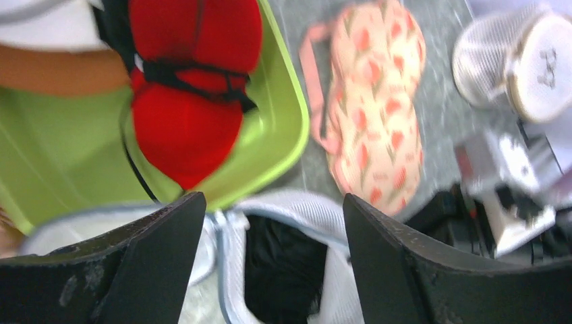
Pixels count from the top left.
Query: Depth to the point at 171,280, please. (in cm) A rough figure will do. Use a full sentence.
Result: The distance between the lens and the point at 171,280 is 11 centimeters.
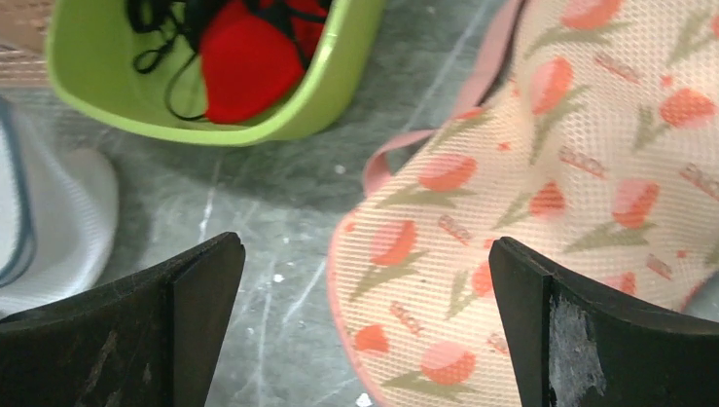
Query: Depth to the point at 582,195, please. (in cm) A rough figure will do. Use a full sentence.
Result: The distance between the lens and the point at 582,195 is 18 centimeters.
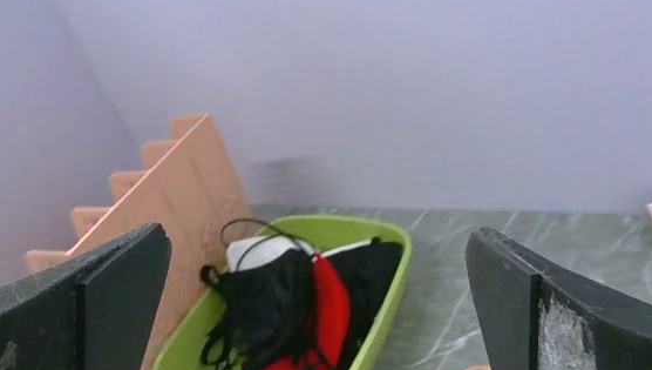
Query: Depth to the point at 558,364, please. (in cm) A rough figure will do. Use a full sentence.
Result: The distance between the lens and the point at 558,364 is 9 centimeters.
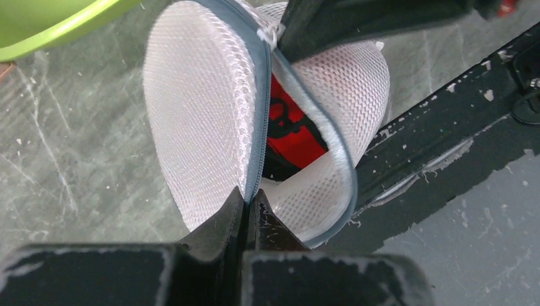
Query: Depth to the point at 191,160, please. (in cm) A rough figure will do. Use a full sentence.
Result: The distance between the lens and the point at 191,160 is 18 centimeters.
